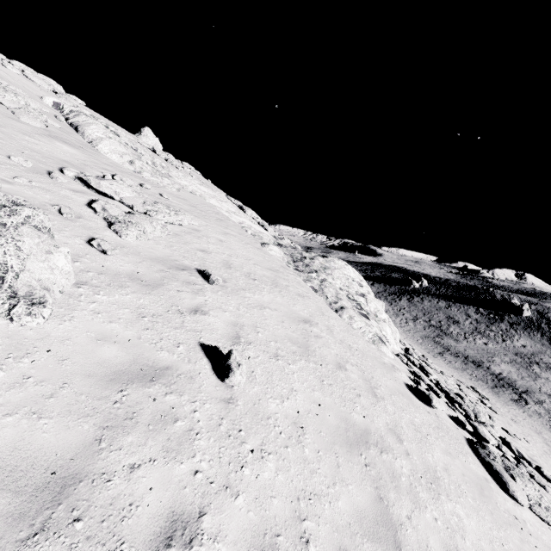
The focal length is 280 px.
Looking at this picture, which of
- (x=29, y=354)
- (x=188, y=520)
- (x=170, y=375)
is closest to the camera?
(x=188, y=520)

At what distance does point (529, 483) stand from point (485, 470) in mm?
1538

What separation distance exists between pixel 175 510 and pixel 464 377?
38.9m

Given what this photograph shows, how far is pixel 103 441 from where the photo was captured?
3.10 m

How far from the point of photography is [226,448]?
380cm

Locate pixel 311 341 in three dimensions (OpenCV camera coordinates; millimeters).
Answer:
(1061, 1955, 8180)

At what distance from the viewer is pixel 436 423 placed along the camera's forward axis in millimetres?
8539

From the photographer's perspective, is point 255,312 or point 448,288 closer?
point 255,312

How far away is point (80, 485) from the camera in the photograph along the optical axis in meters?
2.66

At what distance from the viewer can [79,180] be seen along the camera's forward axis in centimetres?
949

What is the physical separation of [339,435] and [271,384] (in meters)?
1.58

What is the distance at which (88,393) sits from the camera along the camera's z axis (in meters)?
3.48

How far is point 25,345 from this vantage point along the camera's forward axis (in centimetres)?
360

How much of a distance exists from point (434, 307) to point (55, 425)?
236 feet

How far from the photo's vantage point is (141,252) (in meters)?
7.50

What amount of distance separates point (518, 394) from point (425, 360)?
20.0 m

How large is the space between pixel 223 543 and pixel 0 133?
43.3 ft

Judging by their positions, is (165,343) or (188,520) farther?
(165,343)

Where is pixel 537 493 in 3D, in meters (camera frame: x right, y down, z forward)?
(7.39, 6.15, 7.77)

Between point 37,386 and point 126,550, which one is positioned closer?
point 126,550

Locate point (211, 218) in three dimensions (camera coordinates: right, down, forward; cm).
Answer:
(-357, -319, 1534)

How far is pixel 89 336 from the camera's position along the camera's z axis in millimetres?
4250

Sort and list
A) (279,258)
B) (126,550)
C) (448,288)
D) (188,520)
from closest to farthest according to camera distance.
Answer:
(126,550) → (188,520) → (279,258) → (448,288)
